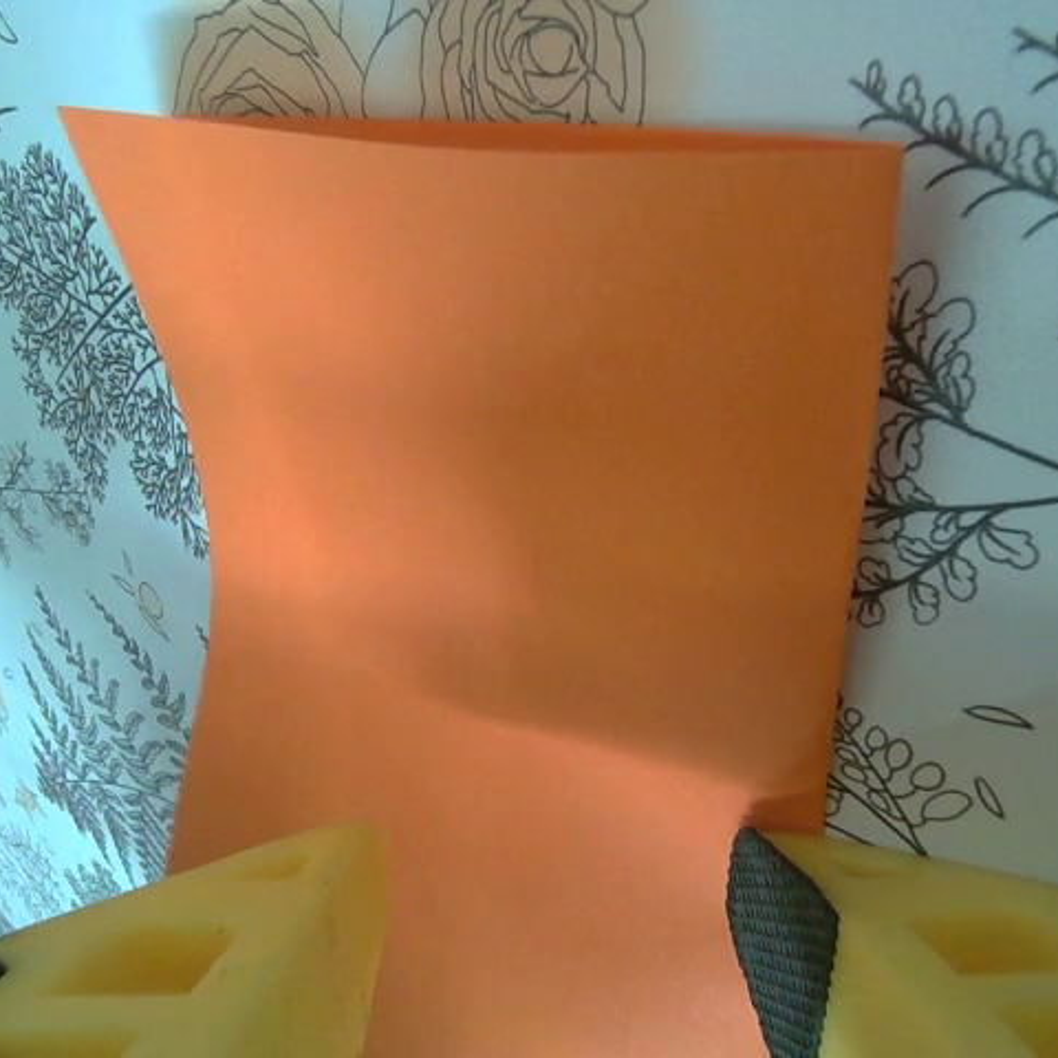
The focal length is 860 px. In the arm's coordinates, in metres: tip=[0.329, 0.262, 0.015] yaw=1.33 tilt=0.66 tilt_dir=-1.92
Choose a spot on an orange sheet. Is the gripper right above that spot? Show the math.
Orange sheet: pixel (525, 391)
Where the gripper would land: (614, 822)
Error right in the image ≈ -0.008 m
Error up in the image ≈ 0.050 m
Image right, in the arm's axes = (cos(yaw), sin(yaw)) = (cos(1.33), sin(1.33)) = (0.238, 0.971)
Image up, in the arm's axes = (-sin(yaw), cos(yaw)) = (-0.971, 0.238)
Move = error right * image right + error up * image up = -0.008 * (0.238, 0.971) + 0.050 * (-0.971, 0.238) = (-0.050, 0.004) m
Target = tip + move = (0.329, 0.262) + (-0.050, 0.004) = (0.279, 0.266) m
Distance to move = sqrt((-0.050)^2 + 0.004^2) = 0.050 m
Lined up (within 0.02 m)? 0.050 >= 0.02, so no
